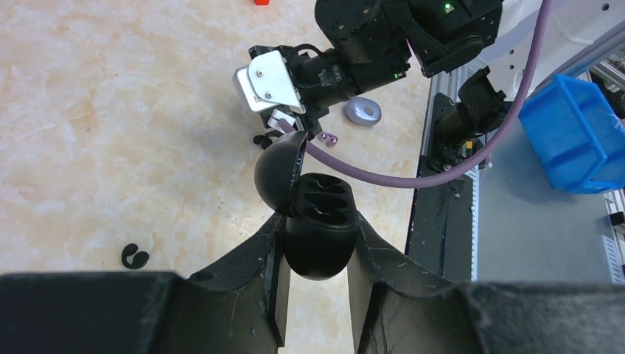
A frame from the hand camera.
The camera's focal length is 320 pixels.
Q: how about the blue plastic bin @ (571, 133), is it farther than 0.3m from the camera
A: yes
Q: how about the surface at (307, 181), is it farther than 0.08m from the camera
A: yes
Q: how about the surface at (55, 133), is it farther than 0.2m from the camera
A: yes
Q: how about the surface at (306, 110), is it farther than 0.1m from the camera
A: yes
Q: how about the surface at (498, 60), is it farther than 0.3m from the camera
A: yes
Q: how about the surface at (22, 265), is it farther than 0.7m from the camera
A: no
